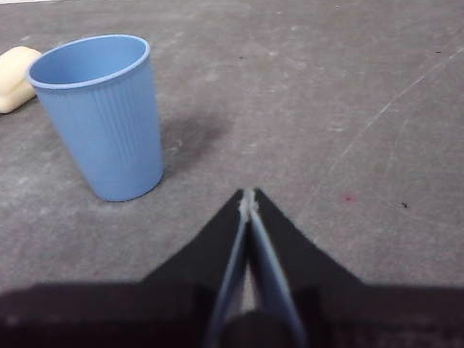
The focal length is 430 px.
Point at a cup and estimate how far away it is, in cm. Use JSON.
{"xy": [93, 84], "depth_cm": 25.2}
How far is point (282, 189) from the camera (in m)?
0.316
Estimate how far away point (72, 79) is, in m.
0.315
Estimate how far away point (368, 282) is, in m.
0.243
